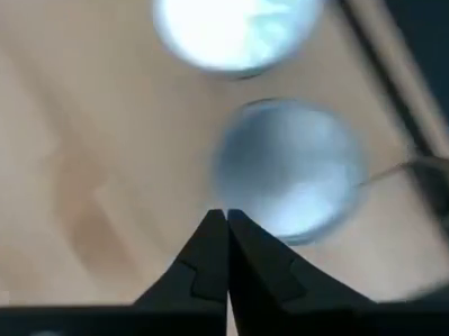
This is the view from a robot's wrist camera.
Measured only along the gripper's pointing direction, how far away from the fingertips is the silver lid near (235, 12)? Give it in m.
0.073 m along the approach axis.

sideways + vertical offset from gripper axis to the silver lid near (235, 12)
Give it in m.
Shift 0.010 m right and 0.063 m up.

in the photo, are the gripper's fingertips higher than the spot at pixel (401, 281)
Yes.

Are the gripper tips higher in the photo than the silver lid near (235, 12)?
No.

